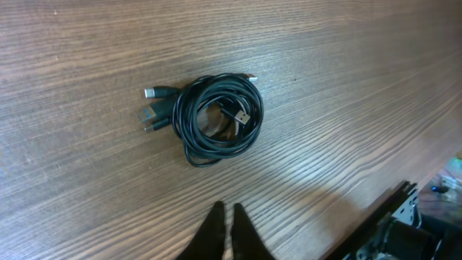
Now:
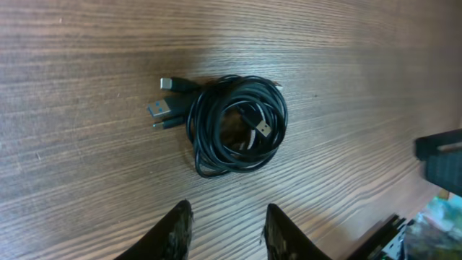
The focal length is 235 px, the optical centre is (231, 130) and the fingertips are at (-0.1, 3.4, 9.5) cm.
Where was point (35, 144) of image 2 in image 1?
[55, 157]
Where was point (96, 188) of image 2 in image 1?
[107, 186]
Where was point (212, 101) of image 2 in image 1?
[189, 102]
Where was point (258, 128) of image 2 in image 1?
[237, 117]
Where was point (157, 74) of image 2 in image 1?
[141, 86]
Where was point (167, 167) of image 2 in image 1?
[163, 162]
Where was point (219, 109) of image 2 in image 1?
[194, 108]
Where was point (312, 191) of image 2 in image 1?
[307, 168]
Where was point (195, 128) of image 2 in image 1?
[179, 126]
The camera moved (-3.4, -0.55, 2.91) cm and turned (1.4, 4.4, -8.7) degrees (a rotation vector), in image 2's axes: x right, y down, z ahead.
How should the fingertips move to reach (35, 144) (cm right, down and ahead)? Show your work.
Match in image 1: (55, 157)
Lens distortion: small
Without the rotation = (55, 157) rotated by (-1.4, -4.4, 8.7) degrees = (22, 135)
Disparity in x = 22 - 35 = -13 px
Pixels from centre = 22 - 231 = -209 px
Depth = (focal length * move right - pixels from centre * move ahead) / disparity = (235 * (-3.4) - (-209) * 2.91) / (-13) = (-799 - (-608.19)) / (-13) = -190.81 / (-13) = 14.7 cm
Right of the camera ≈ -12.4 cm
Down from the camera ≈ 0.8 cm
Offset = (right, down, depth) - fingertips = (-12.4, 0.8, 14.7) - (-0.1, 3.4, 9.5) = (-12.3, -2.6, 5.2) cm
Between the fingers? no
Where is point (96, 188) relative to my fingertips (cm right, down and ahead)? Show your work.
Match in image 1: (107, 186)
Lens distortion: small
Without the rotation = (107, 186) rotated by (-1.4, -4.4, 8.7) degrees = (74, 173)
Disparity in x = 74 - 96 = -22 px
Pixels from centre = 74 - 231 = -157 px
Depth = (focal length * move right - pixels from centre * move ahead) / disparity = (235 * (-3.4) - (-157) * 2.91) / (-22) = (-799 - (-456.87)) / (-22) = -342.13 / (-22) = 15.6 cm
Right of the camera = (x - centre x) * depth / focal length = (96 - 231) * 15.6 / 235 = -9.0 cm
Down from the camera = (y - centre y) * depth / focal length = (188 - 130) * 15.6 / 235 = 3.9 cm
Offset = (right, down, depth) - fingertips = (-9.0, 3.9, 15.6) - (-0.1, 3.4, 9.5) = (-8.9, 0.5, 6.1) cm
Between the fingers? no
